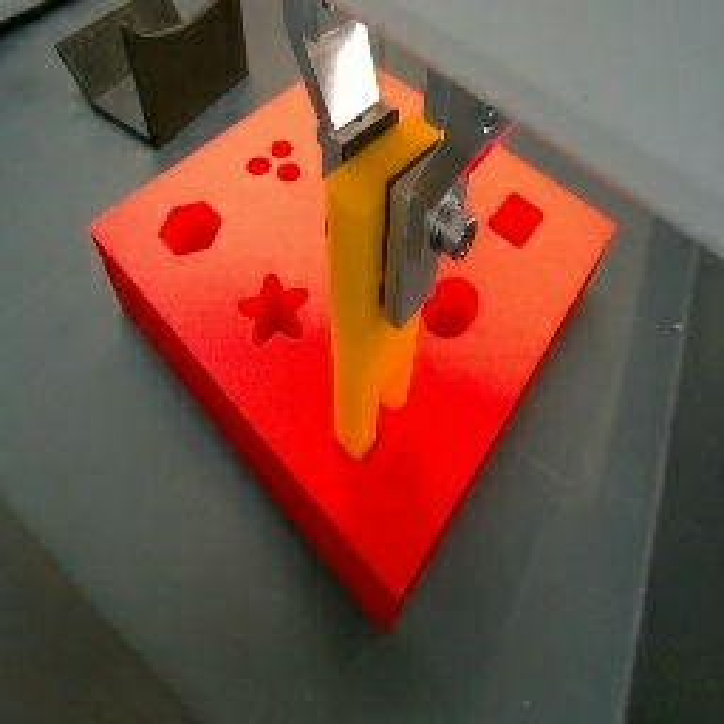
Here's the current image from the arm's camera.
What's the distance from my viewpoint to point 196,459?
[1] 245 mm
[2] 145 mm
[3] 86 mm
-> 1
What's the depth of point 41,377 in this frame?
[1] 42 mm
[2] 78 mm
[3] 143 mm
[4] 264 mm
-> 4
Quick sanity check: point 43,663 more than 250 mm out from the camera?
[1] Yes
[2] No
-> 2
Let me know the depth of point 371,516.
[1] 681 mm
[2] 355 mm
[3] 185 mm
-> 3
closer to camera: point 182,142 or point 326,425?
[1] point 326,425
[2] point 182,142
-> 1
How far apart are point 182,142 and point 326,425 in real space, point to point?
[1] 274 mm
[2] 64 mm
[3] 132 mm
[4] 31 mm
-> 1
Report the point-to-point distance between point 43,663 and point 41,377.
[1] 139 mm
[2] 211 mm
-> 1
